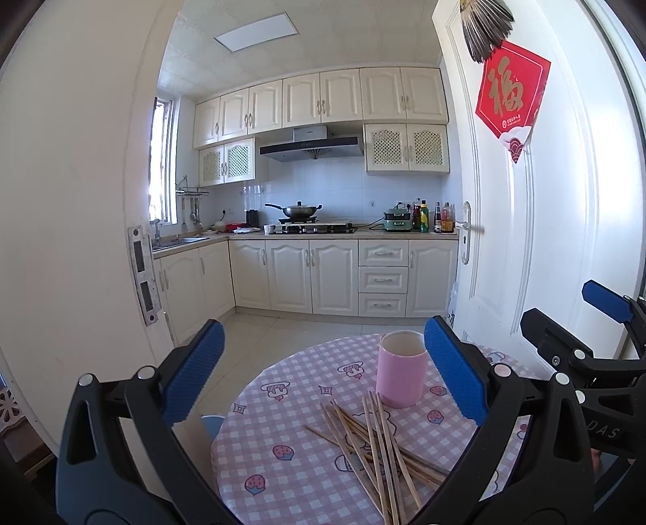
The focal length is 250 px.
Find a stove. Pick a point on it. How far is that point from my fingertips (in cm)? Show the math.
Where the fingertips would meet: pixel (324, 314), depth ≈ 13.1 cm
Stove: pixel (308, 228), depth ≈ 217.3 cm
Ahead = object depth − fingertip depth = 217.3 − 13.1 = 204.2 cm
Right of the fingertips ≈ -14.7 cm
Down from the fingertips ≈ -21.0 cm
Total distance = √(ahead² + right² + down²) = √(204.2² + (-14.7)² + (-21.0)²) = 205.8 cm
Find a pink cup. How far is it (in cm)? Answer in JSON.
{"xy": [402, 363], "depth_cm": 31.1}
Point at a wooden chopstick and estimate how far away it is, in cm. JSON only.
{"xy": [342, 445], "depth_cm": 25.3}
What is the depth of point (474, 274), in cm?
82.7
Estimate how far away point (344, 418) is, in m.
0.31
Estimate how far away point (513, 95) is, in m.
0.44
